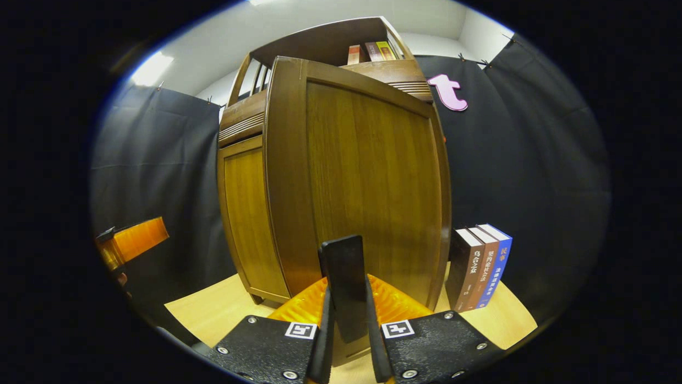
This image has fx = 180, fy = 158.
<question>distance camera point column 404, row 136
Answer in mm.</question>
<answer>Around 224 millimeters.</answer>
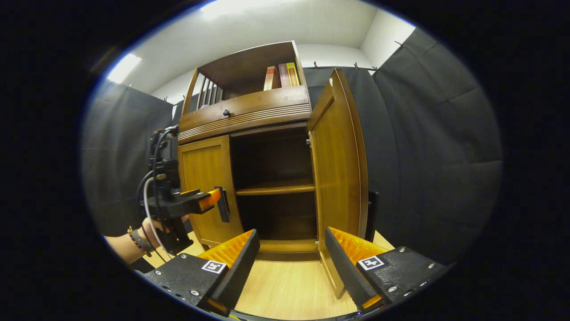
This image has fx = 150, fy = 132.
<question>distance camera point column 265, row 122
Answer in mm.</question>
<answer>Around 447 millimeters.</answer>
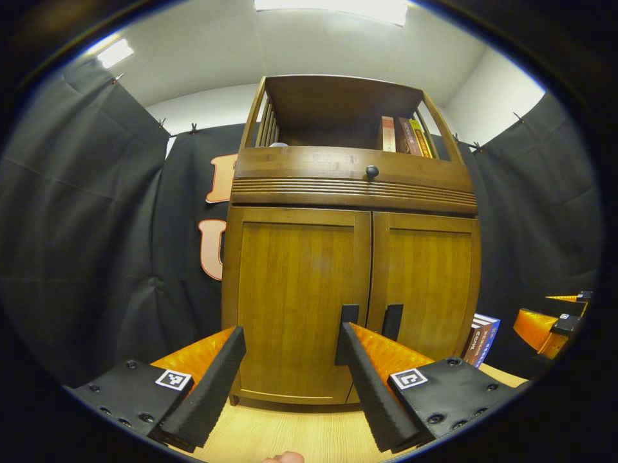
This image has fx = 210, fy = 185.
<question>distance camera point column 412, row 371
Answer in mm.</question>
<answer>Around 69 millimeters.</answer>
